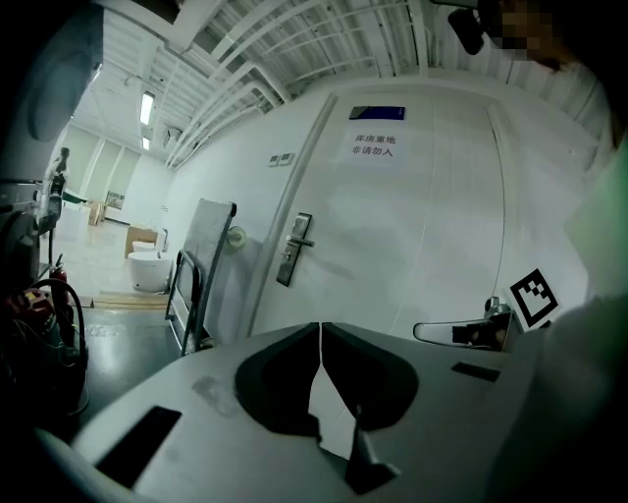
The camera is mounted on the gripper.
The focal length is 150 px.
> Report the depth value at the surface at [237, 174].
108.7cm
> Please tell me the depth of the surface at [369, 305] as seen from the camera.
47.7cm
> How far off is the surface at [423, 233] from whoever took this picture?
43.3cm
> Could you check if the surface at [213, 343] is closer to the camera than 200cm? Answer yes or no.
Yes
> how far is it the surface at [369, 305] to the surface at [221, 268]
98.5cm
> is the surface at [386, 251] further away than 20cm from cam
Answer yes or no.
Yes
